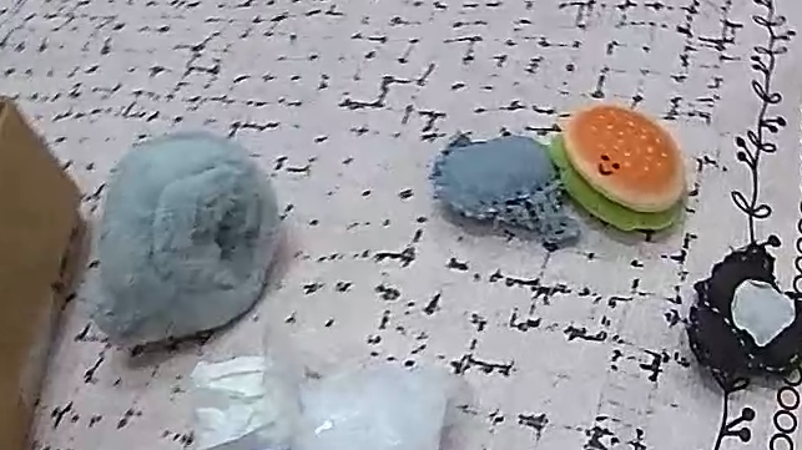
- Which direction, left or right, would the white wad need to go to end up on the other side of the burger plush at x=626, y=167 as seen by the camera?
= right
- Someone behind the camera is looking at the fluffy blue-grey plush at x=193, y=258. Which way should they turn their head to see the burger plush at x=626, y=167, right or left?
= right
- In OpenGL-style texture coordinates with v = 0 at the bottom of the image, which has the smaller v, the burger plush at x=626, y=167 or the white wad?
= the white wad
